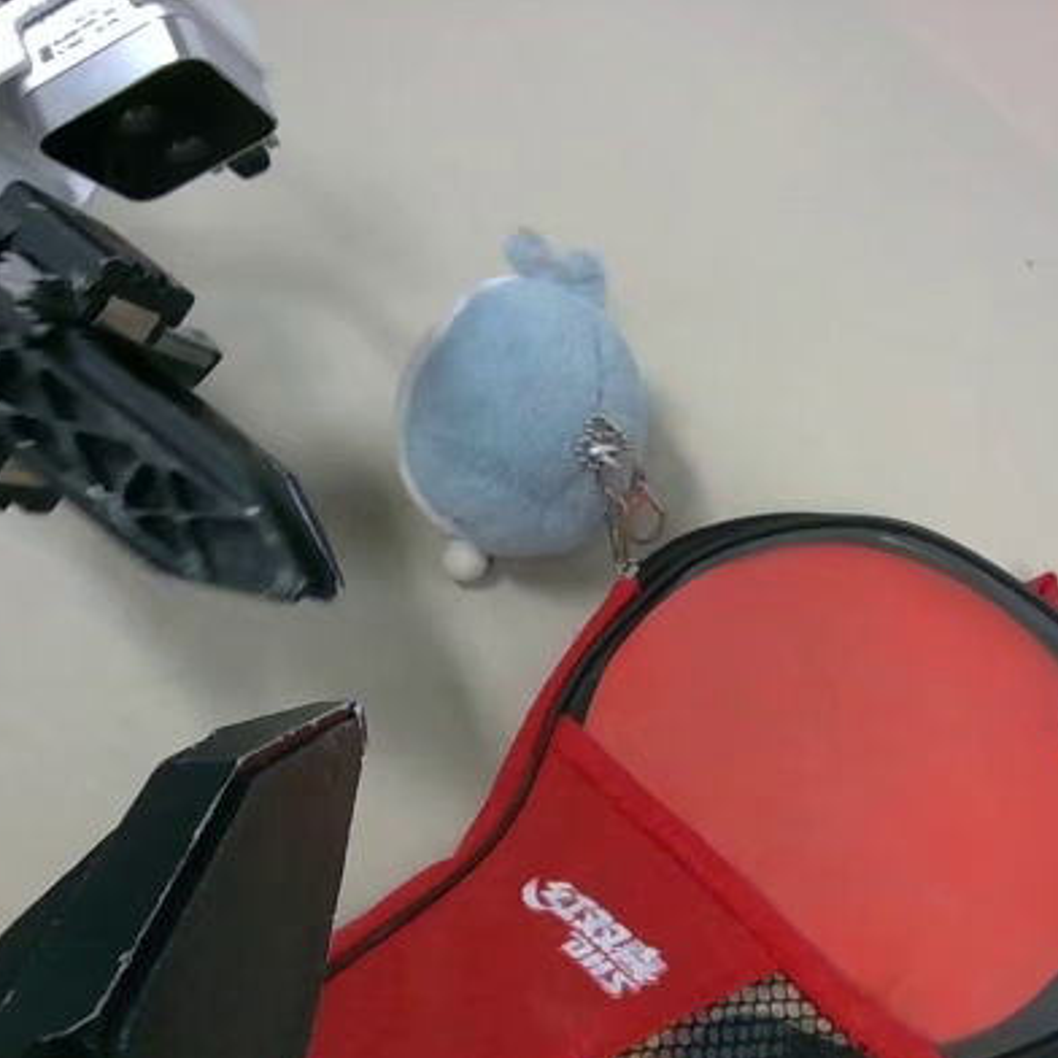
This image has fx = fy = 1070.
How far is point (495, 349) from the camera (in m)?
0.296
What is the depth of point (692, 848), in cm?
26.0
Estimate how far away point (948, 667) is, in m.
0.321
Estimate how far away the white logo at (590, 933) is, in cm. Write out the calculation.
Actual span ≈ 3.5 cm
Edges: (534, 880), (646, 985)
Span in the image = √((646 − 534)² + (985 − 880)²) = 154 px
Distance from the camera = focal length × actual span ÷ span in the image = 1070 × 3.5 ÷ 154 = 24.3 cm
